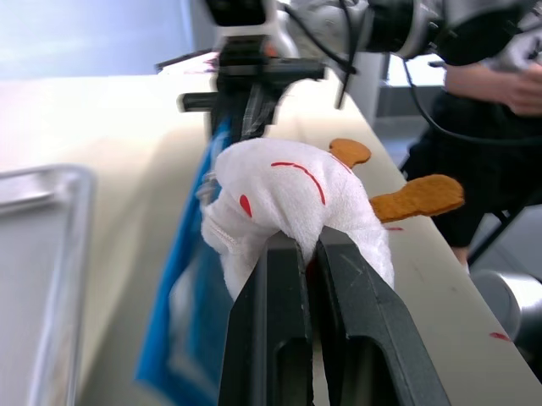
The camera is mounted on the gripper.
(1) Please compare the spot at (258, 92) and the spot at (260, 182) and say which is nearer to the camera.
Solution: It looks like the spot at (260, 182) is nearer.
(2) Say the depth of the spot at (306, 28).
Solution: 0.271 m.
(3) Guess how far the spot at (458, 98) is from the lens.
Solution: About 0.841 m.
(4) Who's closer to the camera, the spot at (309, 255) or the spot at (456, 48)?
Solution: The spot at (309, 255).
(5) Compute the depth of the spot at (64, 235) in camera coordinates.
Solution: 0.248 m.
